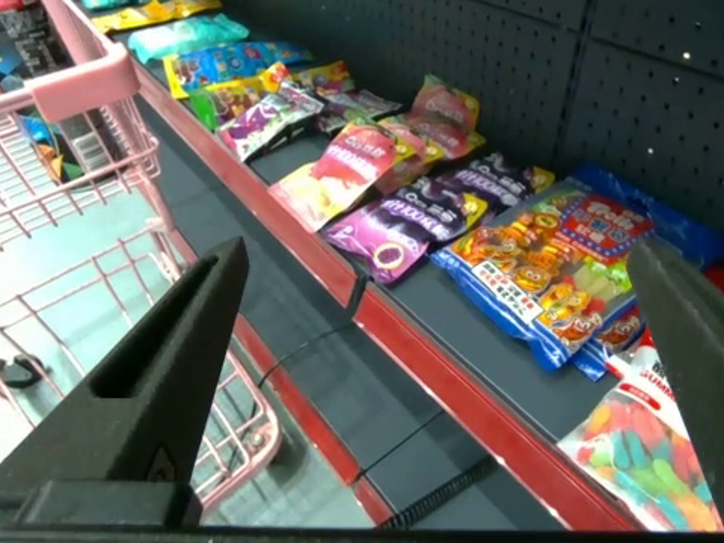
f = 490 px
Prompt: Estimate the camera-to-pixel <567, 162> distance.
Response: 0.590 m

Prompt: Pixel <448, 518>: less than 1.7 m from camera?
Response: yes

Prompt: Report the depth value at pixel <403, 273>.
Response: 0.497 m

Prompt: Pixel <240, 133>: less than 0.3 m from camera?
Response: no

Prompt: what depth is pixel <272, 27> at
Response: 1.058 m

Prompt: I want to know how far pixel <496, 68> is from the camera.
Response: 0.615 m

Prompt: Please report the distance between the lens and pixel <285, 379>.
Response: 0.929 m

